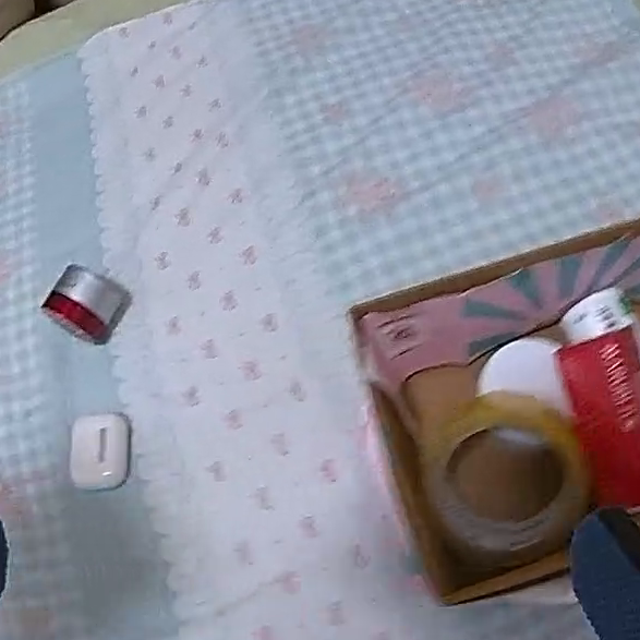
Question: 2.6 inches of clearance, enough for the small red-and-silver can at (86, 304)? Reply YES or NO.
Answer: YES

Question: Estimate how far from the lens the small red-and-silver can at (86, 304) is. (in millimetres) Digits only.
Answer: 466

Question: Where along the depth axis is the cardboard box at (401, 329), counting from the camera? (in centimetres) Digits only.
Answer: 37.9

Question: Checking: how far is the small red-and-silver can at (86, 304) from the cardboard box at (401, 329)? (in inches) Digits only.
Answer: 8.9

